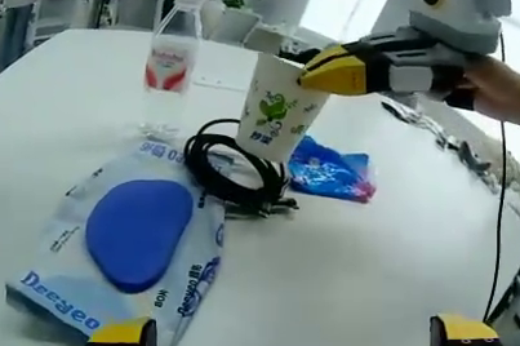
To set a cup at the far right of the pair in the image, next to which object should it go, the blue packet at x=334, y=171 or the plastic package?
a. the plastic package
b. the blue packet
b
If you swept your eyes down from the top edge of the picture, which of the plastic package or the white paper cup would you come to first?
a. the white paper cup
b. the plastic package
a
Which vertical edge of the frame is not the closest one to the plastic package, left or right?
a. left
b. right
b
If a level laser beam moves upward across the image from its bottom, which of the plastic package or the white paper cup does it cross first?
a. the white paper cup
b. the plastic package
b
